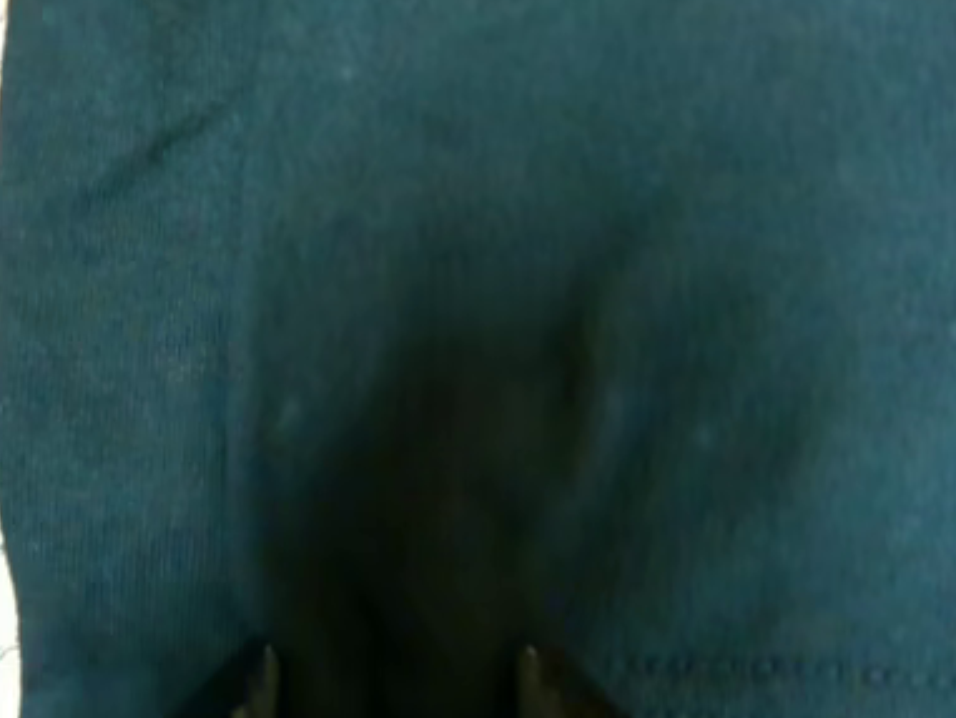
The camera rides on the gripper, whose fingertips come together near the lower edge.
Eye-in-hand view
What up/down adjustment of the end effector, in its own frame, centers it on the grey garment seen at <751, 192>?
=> up by 5.3 centimeters
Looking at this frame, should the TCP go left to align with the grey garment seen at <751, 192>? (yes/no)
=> no
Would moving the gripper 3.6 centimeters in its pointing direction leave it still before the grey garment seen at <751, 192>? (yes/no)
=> no
